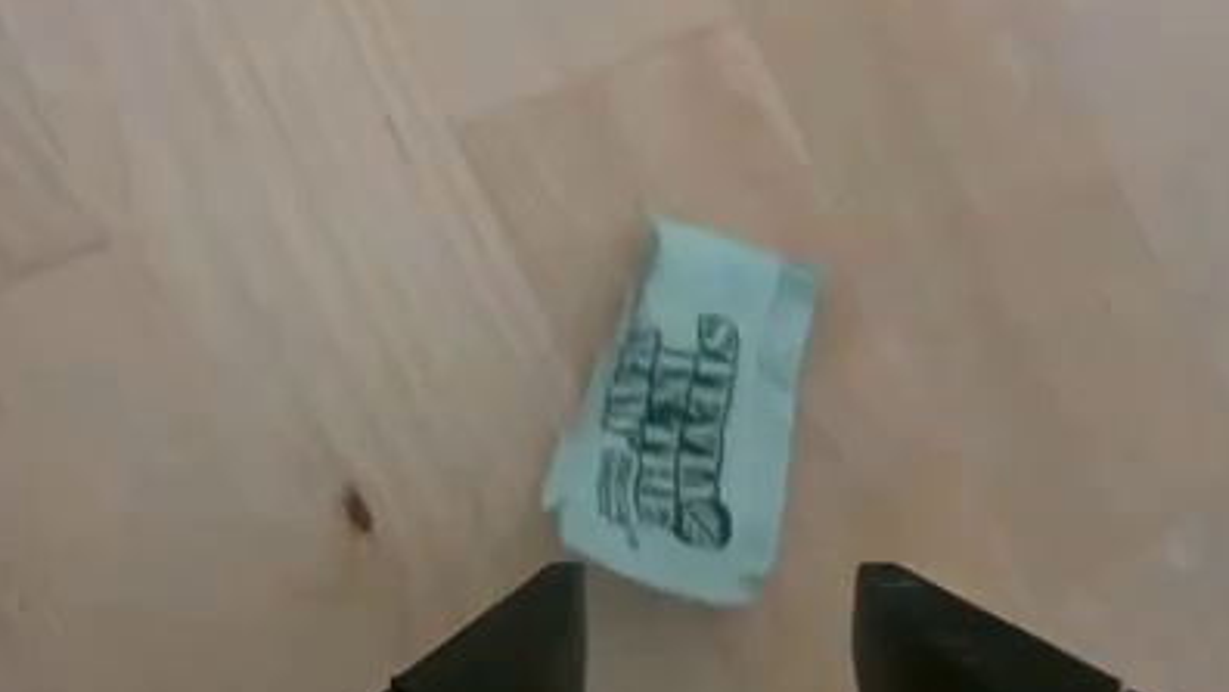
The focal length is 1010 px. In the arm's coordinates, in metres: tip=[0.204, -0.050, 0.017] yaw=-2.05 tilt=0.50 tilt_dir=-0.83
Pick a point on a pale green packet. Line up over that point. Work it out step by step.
Pale green packet: at (665, 482)
Where the gripper would land: (655, 590)
Offset right in the picture ~ 0.001 m
Offset up in the picture ~ 0.015 m
Picture right, in the arm's axes = (cos(yaw), sin(yaw)) = (cos(-2.05), sin(-2.05)) = (-0.461, -0.887)
Picture up, in the arm's axes = (-sin(yaw), cos(yaw)) = (0.887, -0.461)
Move = offset right * picture right + offset up * picture up = 0.001 * (-0.461, -0.887) + 0.015 * (0.887, -0.461) = (0.013, -0.008) m
New position = tip + move = (0.204, -0.050) + (0.013, -0.008) = (0.217, -0.058) m
Length of the move = sqrt(0.013**2 + (-0.008)**2) = 0.015 m
Already lined up (within 0.02 m)? 0.015 < 0.02, so yes
